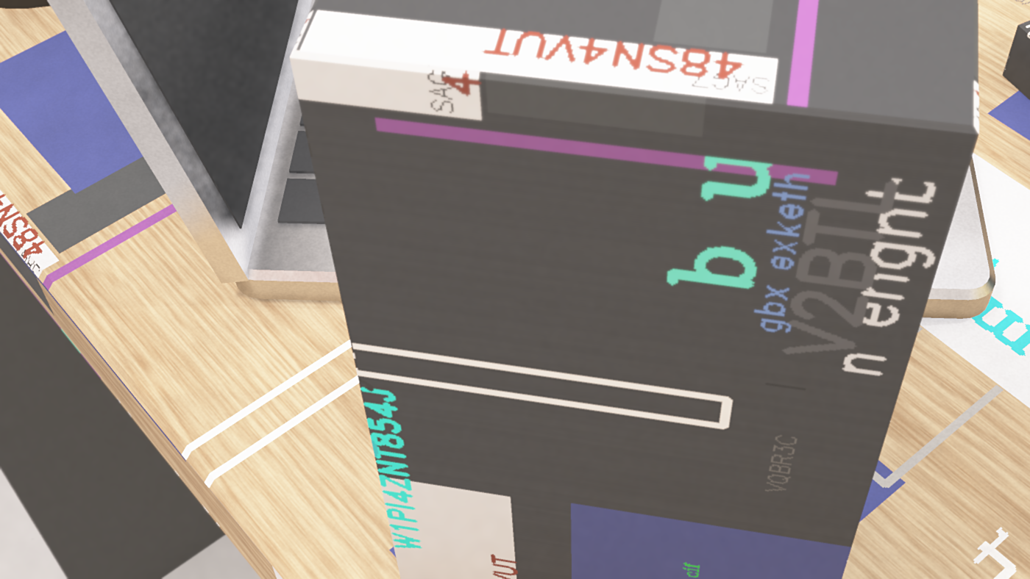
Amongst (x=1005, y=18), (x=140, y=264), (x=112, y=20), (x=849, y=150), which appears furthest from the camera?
(x=1005, y=18)

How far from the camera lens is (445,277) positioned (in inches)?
9.34

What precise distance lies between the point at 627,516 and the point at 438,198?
95 millimetres

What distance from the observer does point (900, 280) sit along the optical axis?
0.215m

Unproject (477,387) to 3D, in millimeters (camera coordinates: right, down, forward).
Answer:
(-7, 18, 261)

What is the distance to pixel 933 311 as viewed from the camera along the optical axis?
1.213 feet

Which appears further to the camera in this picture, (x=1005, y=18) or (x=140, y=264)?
(x=1005, y=18)

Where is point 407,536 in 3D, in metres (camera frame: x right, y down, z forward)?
(-0.024, 0.055, 0.313)

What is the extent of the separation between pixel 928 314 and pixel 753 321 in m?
0.157

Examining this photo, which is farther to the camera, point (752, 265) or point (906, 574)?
point (906, 574)

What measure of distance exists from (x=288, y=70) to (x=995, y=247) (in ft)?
0.691

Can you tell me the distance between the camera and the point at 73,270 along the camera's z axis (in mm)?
396

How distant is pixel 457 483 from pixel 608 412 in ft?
0.151

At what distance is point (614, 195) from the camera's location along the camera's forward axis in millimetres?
213

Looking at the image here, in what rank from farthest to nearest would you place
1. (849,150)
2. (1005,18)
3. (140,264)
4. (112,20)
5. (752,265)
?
(1005,18) → (140,264) → (112,20) → (752,265) → (849,150)

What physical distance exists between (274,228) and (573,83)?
0.203 metres

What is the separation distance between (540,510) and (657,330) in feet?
0.230

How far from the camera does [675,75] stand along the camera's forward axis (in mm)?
198

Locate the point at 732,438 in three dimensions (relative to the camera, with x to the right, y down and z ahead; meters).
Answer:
(0.040, 0.027, 0.257)

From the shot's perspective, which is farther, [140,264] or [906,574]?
[140,264]

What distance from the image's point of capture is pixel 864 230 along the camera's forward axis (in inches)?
8.20

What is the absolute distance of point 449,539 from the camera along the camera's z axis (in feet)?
1.017

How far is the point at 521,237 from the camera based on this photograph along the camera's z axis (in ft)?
0.739
